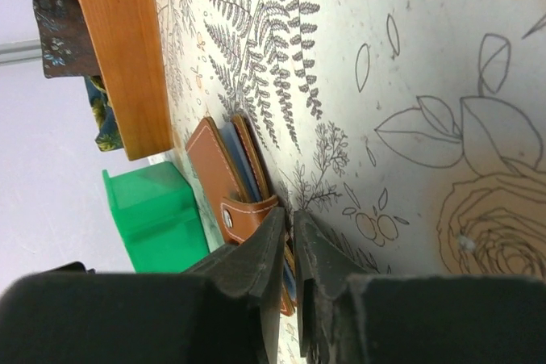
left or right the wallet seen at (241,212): Left.
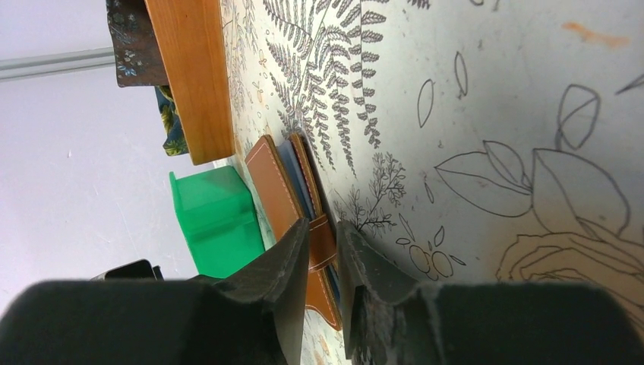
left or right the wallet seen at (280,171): Left.
